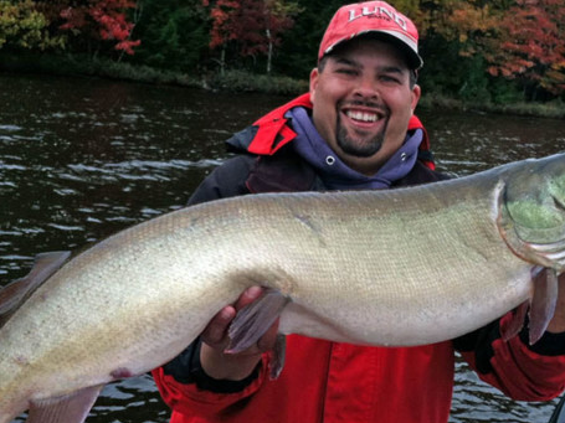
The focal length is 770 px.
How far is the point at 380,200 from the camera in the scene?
231cm

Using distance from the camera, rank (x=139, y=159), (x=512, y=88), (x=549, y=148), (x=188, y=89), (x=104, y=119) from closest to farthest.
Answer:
(x=139, y=159) < (x=104, y=119) < (x=549, y=148) < (x=188, y=89) < (x=512, y=88)

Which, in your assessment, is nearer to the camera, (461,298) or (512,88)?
(461,298)

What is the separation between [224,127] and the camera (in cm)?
1952

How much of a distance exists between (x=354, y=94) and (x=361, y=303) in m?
0.98

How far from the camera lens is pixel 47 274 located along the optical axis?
234 centimetres

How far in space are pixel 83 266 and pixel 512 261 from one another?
49.3 inches

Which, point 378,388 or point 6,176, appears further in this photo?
point 6,176

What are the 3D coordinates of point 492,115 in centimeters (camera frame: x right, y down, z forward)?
(881, -403, 3166)

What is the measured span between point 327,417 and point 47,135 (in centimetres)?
1401

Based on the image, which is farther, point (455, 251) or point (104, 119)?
point (104, 119)

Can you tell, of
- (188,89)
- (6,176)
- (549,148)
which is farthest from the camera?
(188,89)

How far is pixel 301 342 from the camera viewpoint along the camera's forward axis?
2.49 meters

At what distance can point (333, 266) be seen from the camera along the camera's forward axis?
2231 millimetres

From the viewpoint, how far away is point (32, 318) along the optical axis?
86.5 inches

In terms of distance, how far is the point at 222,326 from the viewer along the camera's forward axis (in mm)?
2273

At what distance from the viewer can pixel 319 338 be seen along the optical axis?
2.32 m

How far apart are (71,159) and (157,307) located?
12.0 metres

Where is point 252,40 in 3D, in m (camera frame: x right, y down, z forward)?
(-1.20, -7.15, 32.72)

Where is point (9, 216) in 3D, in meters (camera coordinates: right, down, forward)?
(-3.40, 0.07, 10.05)

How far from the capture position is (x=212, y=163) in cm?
1479

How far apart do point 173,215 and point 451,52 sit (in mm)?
36104

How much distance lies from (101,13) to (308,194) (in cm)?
2860
